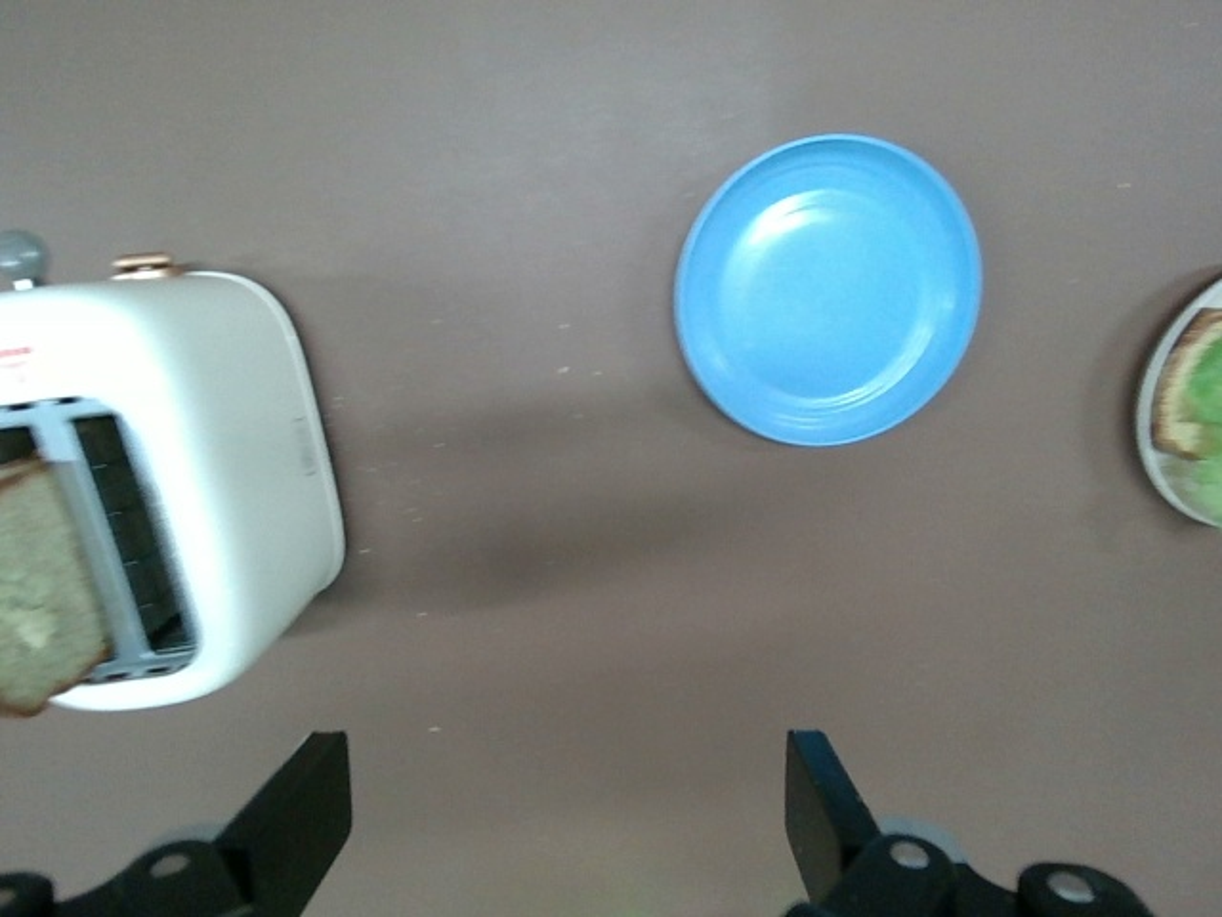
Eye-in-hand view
Suppose a robot drags the toaster a little to the right. Relative to the image, is that toward the centre or away from the centre?
1) toward the centre
2) away from the centre
1)
Would pulling the toaster to the left bring it closer to the centre of the photo?
1) yes
2) no
2)
